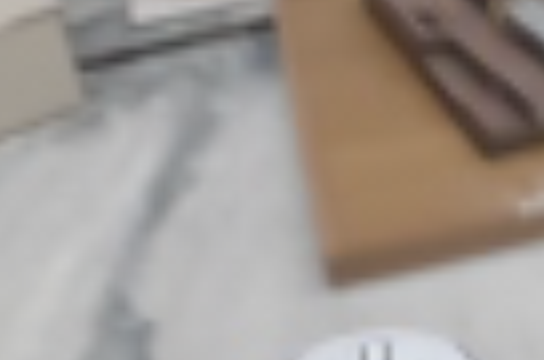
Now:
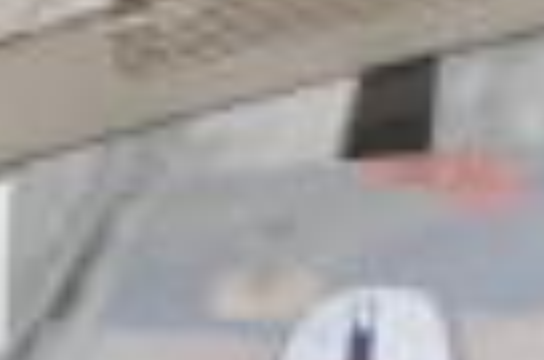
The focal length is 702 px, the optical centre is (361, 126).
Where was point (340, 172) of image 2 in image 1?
out of view
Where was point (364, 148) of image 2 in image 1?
out of view
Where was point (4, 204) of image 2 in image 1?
out of view
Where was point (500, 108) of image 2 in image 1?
out of view
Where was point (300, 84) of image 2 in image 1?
out of view
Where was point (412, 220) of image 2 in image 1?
out of view
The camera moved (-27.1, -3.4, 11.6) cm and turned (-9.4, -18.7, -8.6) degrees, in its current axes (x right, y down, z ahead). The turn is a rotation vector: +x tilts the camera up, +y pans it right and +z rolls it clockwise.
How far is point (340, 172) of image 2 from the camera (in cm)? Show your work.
In image 1: out of view, so can't triangulate
Depth ≈ 36.2 cm
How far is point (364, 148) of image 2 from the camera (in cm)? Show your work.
In image 1: out of view, so can't triangulate
Depth ≈ 37.6 cm
